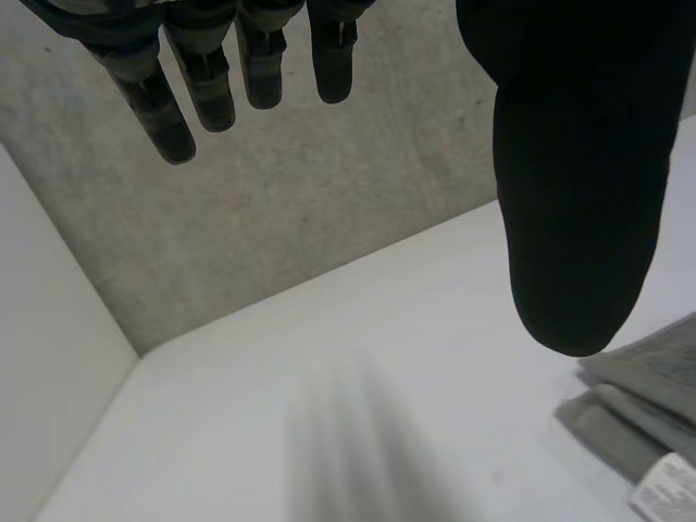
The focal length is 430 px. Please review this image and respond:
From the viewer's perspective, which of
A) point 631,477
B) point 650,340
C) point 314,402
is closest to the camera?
point 631,477

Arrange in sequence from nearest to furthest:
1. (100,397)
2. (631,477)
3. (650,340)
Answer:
(631,477)
(650,340)
(100,397)

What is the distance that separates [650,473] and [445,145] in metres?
0.601

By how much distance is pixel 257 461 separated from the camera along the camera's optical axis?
0.364 meters

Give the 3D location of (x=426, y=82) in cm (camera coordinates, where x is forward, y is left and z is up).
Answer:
(68.8, -12.6, 29.5)

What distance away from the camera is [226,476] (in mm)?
361

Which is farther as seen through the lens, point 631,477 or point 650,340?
point 650,340

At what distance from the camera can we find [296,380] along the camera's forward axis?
45.8 centimetres

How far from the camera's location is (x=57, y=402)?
51.8cm

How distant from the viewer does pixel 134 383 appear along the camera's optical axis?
2.100 ft

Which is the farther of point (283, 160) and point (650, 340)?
point (283, 160)

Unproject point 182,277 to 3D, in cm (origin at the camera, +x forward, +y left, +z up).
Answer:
(72.1, 28.2, -2.2)

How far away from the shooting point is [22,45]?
58.1cm

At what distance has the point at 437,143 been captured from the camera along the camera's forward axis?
0.718 m

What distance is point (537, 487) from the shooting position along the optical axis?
24.1cm

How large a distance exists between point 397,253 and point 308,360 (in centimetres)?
27.7

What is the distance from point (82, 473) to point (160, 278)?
32.6 centimetres

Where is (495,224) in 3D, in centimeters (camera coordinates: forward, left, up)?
(64.8, -22.2, 6.1)

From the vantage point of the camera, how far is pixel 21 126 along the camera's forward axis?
24.13 inches

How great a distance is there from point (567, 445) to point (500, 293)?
21.9cm

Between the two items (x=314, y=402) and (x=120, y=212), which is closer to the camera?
(x=314, y=402)

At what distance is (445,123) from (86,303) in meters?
0.643

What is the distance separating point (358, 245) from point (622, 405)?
53.8 cm
